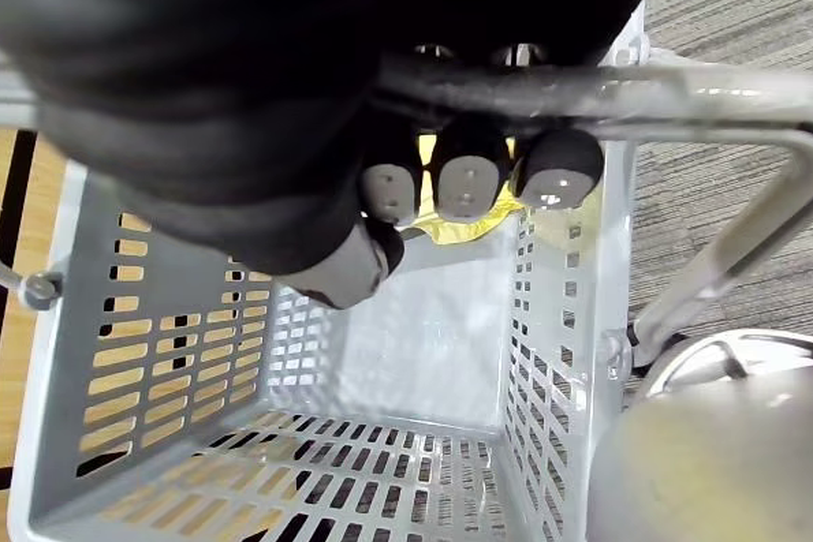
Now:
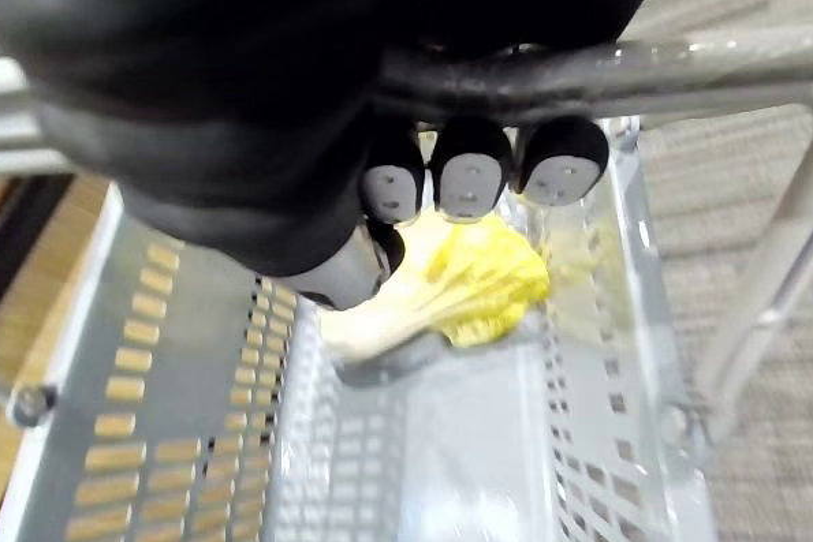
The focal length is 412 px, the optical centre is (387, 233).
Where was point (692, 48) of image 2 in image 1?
moved
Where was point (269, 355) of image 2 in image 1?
hidden
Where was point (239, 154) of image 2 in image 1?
on the gripper
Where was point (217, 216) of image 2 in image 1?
on the gripper
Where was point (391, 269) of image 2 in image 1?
on the gripper
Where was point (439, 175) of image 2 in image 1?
on the gripper
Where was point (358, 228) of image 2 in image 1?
on the gripper
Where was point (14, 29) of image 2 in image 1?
on the gripper
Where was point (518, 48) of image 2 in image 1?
on the gripper
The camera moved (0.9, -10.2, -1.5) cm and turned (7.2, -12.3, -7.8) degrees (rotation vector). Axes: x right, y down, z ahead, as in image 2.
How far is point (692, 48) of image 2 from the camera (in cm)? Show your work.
Match in image 1: it moved, so can't triangulate
Depth by eye ≈ 7.0 cm
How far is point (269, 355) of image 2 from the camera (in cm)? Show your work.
Match in image 1: hidden, so can't triangulate
Depth by eye ≈ 33.6 cm
